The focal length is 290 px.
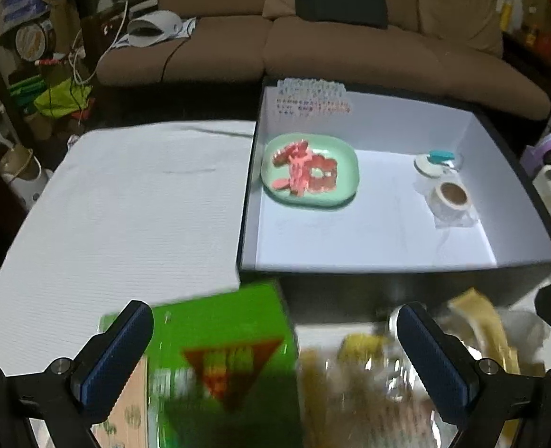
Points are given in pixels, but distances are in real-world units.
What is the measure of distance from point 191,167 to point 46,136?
117.9 centimetres

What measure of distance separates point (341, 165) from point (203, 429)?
13.10 inches

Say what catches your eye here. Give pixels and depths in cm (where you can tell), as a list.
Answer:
- white cloth (133, 208): 36.0 cm
- green packet (228, 368): 19.5 cm
- brown sofa (324, 37): 83.1 cm
- teal cap (435, 160): 40.5 cm
- clear bag (371, 393)

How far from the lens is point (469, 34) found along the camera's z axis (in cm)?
96.2

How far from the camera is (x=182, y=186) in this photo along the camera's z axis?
0.38 metres

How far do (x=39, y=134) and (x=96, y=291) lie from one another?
125.2 cm

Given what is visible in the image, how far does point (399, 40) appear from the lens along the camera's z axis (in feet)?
2.94

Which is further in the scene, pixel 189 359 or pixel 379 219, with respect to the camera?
pixel 379 219

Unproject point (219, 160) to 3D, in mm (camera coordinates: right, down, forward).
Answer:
(-82, -93, 417)

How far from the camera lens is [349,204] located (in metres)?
0.36

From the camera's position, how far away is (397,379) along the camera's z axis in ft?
0.64

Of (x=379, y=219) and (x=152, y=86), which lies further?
(x=152, y=86)

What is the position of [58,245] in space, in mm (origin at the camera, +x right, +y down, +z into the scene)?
(-296, 30, 320)

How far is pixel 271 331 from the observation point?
7.84 inches

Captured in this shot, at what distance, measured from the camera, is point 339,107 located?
37.8 cm

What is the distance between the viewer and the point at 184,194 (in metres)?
0.38

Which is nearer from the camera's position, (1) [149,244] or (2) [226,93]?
(1) [149,244]

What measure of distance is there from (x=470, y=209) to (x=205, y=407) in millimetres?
391
